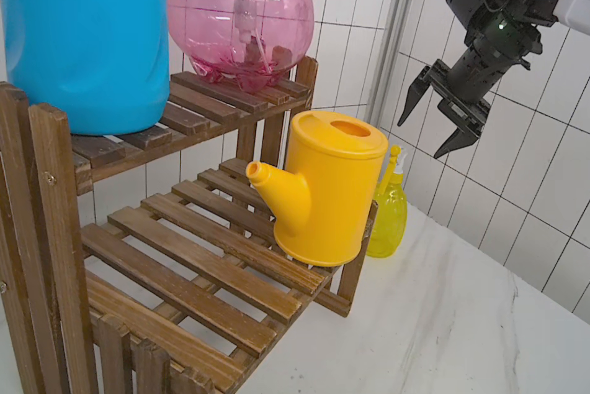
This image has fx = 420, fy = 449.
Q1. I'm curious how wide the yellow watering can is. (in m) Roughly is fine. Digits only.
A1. 0.12

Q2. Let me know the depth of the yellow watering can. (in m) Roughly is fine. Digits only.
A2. 0.38

